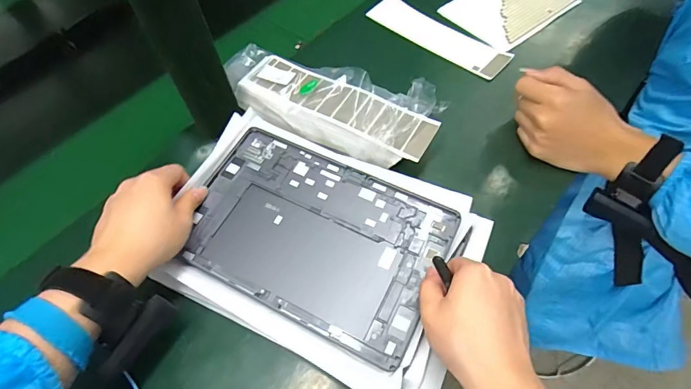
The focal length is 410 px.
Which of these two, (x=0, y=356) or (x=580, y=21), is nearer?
(x=0, y=356)

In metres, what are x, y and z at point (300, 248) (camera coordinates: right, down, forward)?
(-0.045, 0.053, 0.404)

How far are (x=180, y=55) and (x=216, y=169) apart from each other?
120mm

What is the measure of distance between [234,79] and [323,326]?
30.9cm

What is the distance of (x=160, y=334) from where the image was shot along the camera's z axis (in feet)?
1.241

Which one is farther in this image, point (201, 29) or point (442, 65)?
point (442, 65)

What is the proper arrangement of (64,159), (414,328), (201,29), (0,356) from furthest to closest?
(64,159), (201,29), (414,328), (0,356)

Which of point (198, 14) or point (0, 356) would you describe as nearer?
point (0, 356)

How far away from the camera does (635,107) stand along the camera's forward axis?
527 mm

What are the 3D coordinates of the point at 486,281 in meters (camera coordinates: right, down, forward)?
(0.109, 0.067, 0.319)

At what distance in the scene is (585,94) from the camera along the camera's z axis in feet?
1.415

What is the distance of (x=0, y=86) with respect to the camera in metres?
0.589

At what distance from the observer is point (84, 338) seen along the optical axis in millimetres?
289

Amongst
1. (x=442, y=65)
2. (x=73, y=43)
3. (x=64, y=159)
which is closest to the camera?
(x=64, y=159)

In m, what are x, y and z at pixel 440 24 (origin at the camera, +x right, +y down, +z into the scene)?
(0.140, -0.250, 0.606)

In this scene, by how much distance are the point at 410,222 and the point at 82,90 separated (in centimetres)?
59.7

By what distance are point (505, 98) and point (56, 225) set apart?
0.538 metres

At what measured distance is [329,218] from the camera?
1.376 ft

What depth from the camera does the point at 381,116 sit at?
451mm

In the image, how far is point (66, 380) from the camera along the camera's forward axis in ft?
0.923

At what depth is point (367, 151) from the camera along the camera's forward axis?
43.8 centimetres

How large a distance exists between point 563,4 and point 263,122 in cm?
48.7

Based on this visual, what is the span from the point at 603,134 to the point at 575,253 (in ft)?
0.612
